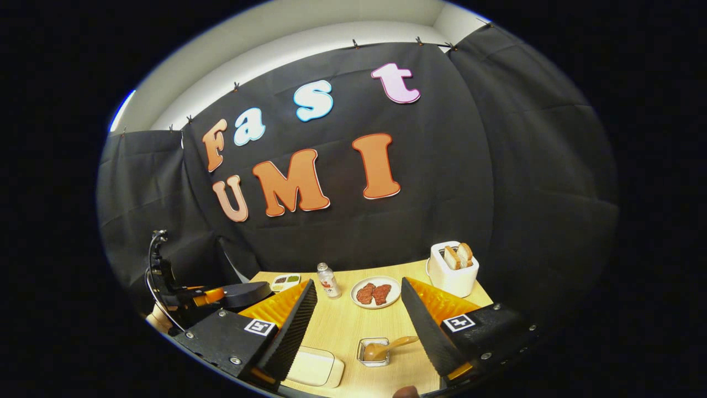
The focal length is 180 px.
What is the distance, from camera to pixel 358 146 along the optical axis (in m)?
0.691

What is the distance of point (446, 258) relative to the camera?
18.66 inches

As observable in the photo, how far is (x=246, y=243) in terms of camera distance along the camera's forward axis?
1010 millimetres

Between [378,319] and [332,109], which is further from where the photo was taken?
[332,109]

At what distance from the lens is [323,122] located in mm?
685

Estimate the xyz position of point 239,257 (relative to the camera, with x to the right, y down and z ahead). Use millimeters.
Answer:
(-869, 464, 1060)

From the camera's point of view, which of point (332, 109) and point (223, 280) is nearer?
point (332, 109)

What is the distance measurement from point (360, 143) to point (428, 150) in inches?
11.42

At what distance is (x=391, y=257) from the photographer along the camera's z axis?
2.591 ft

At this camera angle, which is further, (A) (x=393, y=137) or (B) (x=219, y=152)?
(B) (x=219, y=152)

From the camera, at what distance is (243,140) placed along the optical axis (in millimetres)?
753

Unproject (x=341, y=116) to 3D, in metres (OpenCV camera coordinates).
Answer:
(-0.058, -0.414, 0.671)

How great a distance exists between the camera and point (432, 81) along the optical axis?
59.4 centimetres

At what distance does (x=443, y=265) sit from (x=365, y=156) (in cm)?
54.1

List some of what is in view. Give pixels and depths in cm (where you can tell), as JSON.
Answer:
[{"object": "bottle", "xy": [329, 281], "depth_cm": 57.7}, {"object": "wooden spoon", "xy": [402, 341]}, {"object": "small clear holder", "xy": [362, 359]}, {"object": "bean dish", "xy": [285, 282], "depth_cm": 75.7}, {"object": "cream rectangular box", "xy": [312, 367]}]

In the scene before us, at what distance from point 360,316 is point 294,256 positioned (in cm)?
54.0

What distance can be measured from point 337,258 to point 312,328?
1.433 ft

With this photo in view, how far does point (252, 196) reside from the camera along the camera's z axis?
82.9 centimetres
